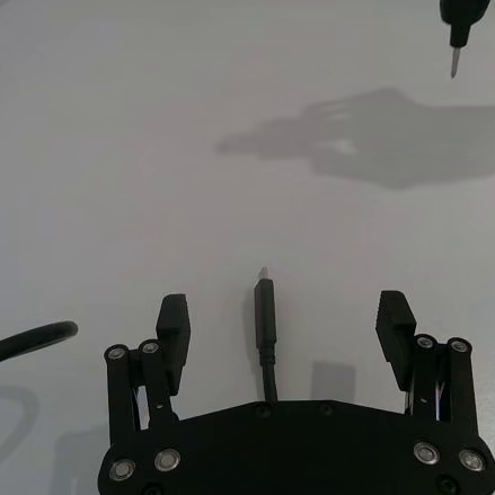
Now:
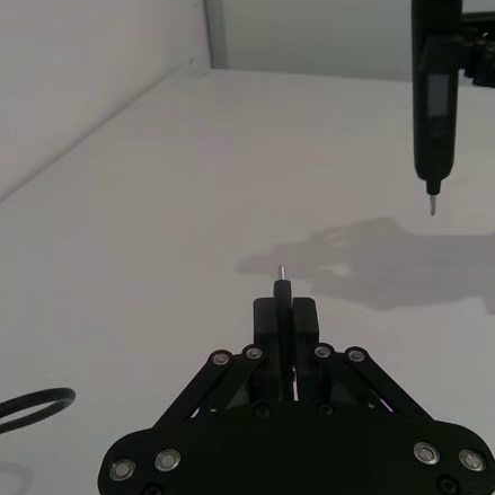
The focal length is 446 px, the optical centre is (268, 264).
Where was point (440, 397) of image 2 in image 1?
[475, 284]
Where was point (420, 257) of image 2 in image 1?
[435, 131]
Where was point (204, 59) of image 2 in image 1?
out of view
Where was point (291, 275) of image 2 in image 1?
[284, 153]
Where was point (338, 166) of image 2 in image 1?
[329, 32]
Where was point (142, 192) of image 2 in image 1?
[89, 63]
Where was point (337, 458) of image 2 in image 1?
on the gripper
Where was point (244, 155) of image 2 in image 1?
[213, 20]
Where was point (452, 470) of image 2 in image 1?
on the gripper
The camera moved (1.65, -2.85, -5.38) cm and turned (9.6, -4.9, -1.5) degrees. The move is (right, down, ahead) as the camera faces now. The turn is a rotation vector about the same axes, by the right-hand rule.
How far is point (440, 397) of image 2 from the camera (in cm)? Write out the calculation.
Match in image 1: (475, 284)
Lens distortion: small
Without the rotation = (475, 284) rotated by (-9.6, 4.9, 1.5) degrees = (527, 369)
Shift in x = 527 − 440 = 87 px
Pixels from centre = 527 − 268 = 259 px
Depth = (focal length × move right − pixels from centre × move ahead) / shift = (446 × 1.65 − 259 × (-5.38)) / 87 = (735.9 − (-1393.42)) / 87 = 2129.32 / 87 = 24.5 cm
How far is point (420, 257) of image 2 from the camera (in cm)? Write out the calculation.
Match in image 1: (435, 131)
Lens distortion: small
Without the rotation = (435, 131) rotated by (-9.6, 4.9, 1.5) degrees = (476, 211)
Shift in x = 476 − 420 = 56 px
Pixels from centre = 476 − 268 = 208 px
Depth = (focal length × move right − pixels from centre × move ahead) / shift = (446 × 1.65 − 208 × (-5.38)) / 56 = (735.9 − (-1119.04)) / 56 = 1854.94 / 56 = 33.1 cm
